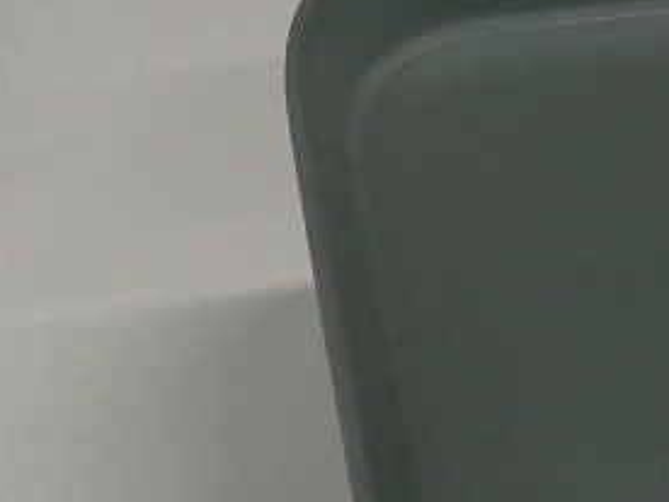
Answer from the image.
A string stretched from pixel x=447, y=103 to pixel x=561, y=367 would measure 1.9 inches.
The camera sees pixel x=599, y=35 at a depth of 6.1 inches.
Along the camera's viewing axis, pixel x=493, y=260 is 5.2 inches out.
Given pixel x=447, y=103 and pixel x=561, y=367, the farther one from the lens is pixel x=447, y=103.
